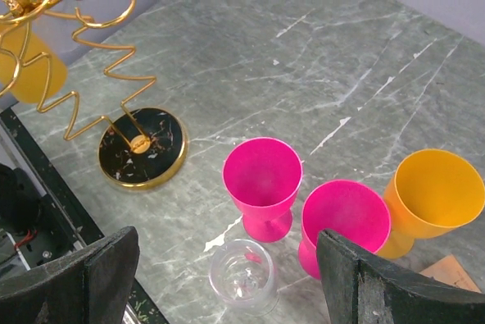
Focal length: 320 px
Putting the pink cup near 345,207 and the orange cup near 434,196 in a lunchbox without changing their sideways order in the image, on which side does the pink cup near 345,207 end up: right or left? left
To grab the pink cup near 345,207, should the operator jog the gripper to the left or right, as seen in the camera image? right
